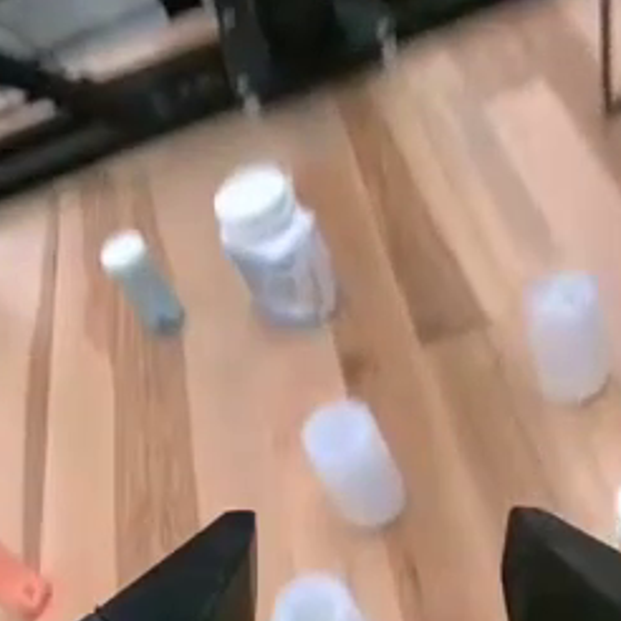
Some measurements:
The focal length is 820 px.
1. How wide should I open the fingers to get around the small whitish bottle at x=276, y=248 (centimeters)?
4.6 centimeters wide.
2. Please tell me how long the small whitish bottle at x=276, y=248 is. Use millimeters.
It comes to about 94 millimeters.
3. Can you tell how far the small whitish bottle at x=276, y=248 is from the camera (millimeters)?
Close to 422 millimeters.
